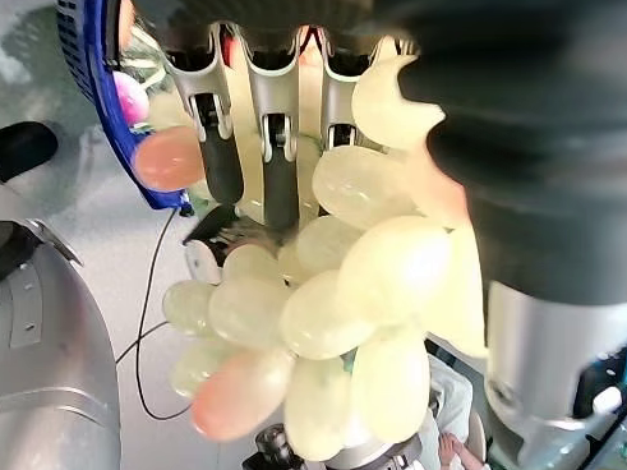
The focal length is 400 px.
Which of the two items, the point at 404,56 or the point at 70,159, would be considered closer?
the point at 404,56

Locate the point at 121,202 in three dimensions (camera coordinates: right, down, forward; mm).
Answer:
(-393, -65, 819)

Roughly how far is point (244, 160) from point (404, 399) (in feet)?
0.315

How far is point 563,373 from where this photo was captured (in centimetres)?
6.9

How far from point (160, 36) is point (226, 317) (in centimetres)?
8.1

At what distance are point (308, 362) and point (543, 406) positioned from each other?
0.068m

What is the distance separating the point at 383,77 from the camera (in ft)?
0.343

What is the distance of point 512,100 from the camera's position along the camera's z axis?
0.051 meters

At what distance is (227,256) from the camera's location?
0.152 meters

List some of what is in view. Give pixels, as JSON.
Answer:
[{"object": "grapes", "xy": [312, 304]}]

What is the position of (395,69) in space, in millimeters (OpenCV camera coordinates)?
(21, -41, 104)

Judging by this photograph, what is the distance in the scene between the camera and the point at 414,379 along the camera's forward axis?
0.126 metres

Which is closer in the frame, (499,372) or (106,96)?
(499,372)

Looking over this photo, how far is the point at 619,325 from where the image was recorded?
6.3cm

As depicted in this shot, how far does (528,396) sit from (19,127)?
771 millimetres

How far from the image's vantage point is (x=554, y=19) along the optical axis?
0.146ft

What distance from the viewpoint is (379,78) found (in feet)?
0.345

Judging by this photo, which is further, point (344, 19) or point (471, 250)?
point (471, 250)
